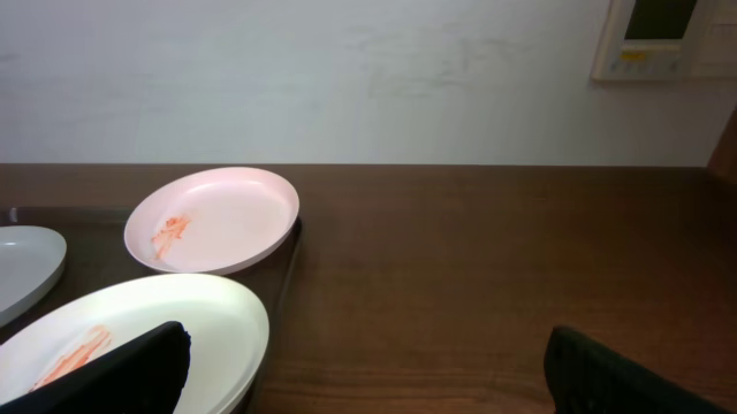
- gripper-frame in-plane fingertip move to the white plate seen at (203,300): 5.7 in to the left and 5.7 in down
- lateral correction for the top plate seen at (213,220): left
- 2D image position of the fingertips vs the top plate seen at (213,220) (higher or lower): lower
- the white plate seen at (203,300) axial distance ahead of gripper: 7.6 in
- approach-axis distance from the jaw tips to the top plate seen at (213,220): 13.1 in
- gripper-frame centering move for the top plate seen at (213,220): 7.4 in to the left and 5.3 in down
